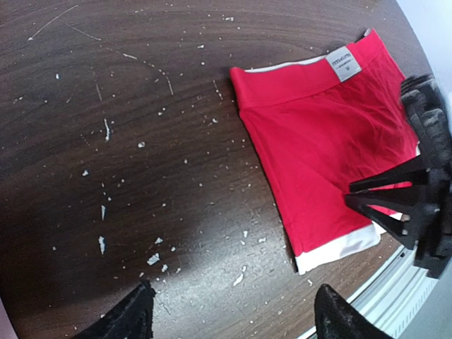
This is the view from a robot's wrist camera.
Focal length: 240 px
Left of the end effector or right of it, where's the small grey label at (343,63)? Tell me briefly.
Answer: Relative to the end effector, the small grey label at (343,63) falls on the right.
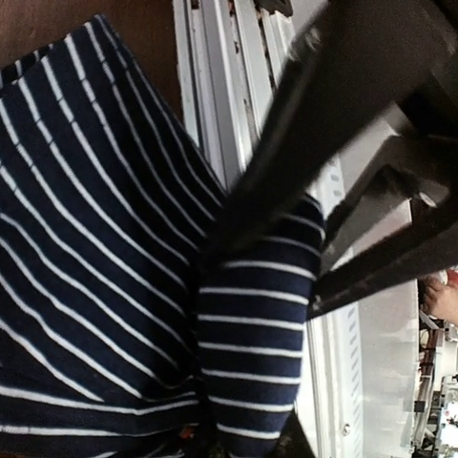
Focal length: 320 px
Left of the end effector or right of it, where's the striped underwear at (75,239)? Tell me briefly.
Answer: Relative to the end effector, the striped underwear at (75,239) falls on the left.
